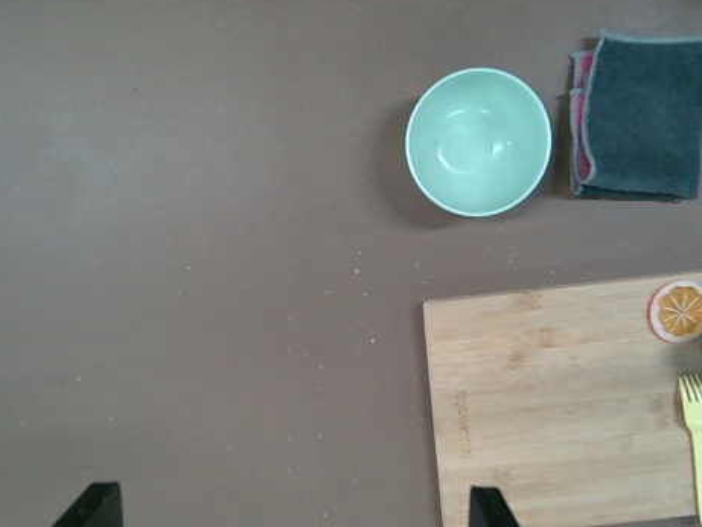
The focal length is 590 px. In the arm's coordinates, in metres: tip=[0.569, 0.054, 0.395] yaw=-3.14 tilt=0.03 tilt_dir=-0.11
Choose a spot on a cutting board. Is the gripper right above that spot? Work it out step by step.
Cutting board: pixel (558, 405)
Going straight down, the gripper lands at: (338, 301)
Gap right in the image ≈ 0.206 m
Gap up in the image ≈ -0.099 m
Image right, in the arm's axes = (cos(yaw), sin(yaw)) = (cos(-3.14), sin(-3.14)) = (-1.000, -0.002)
Image up, in the arm's axes = (-sin(yaw), cos(yaw)) = (0.002, -1.000)
Move = gap right × image right + gap up × image up = 0.206 × (-1.000, -0.002) + (-0.099) × (0.002, -1.000) = (-0.206, 0.099) m
Target = tip + move = (0.569, 0.054) + (-0.206, 0.099) = (0.363, 0.153) m
Length of the move = √((-0.206)² + 0.099²) = 0.229 m
Lined up (within 0.02 m)? 0.229 ≥ 0.02, so no
